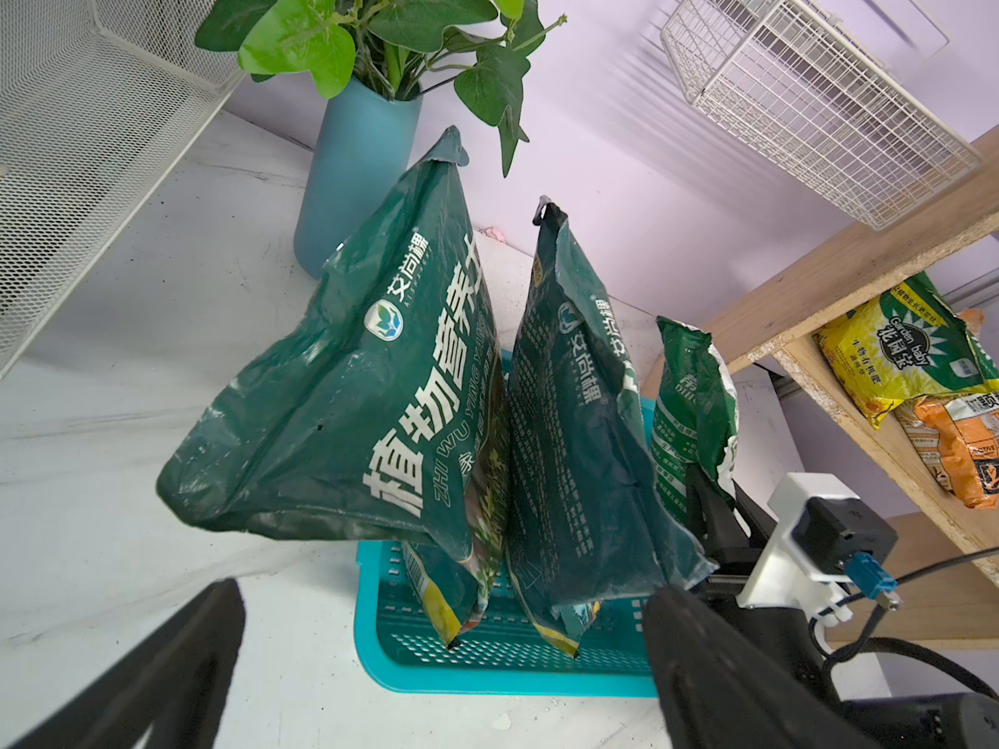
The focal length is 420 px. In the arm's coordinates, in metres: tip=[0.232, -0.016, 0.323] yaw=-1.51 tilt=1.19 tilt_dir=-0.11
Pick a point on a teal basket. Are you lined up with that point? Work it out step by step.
Teal basket: at (499, 659)
Going straight down, the gripper lands at: (298, 698)
Offset right in the picture ≈ 0.124 m
Offset up in the picture ≈ 0.019 m
Picture right, in the arm's axes = (cos(yaw), sin(yaw)) = (cos(-1.51), sin(-1.51)) = (0.061, -0.998)
Picture up, in the arm's axes = (-sin(yaw), cos(yaw)) = (0.998, 0.061)
Move = offset right · picture right + offset up · picture up = 0.124 · (0.061, -0.998) + 0.019 · (0.998, 0.061) = (0.027, -0.123) m
Target = tip + move = (0.232, -0.016) + (0.027, -0.123) = (0.259, -0.139) m
Length of the move = √(0.027² + (-0.123)²) = 0.126 m
Lined up (within 0.02 m)? 0.126 ≥ 0.02, so no
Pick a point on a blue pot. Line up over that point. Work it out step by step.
Blue pot: at (366, 136)
Going straight down, the gripper lands at: (298, 698)
Offset right in the picture ≈ -0.047 m, ignoring height (the point only appears right of the landing spot because of the viewpoint)
Offset up in the picture ≈ 0.342 m
Picture right, in the arm's axes = (cos(yaw), sin(yaw)) = (cos(-1.51), sin(-1.51)) = (0.061, -0.998)
Picture up, in the arm's axes = (-sin(yaw), cos(yaw)) = (0.998, 0.061)
Move = offset right · picture right + offset up · picture up = -0.047 · (0.061, -0.998) + 0.342 · (0.998, 0.061) = (0.338, 0.068) m
Target = tip + move = (0.232, -0.016) + (0.338, 0.068) = (0.570, 0.052) m
Length of the move = √(0.338² + 0.068²) = 0.345 m
Lined up already (within 0.02 m)? 0.345 ≥ 0.02, so no
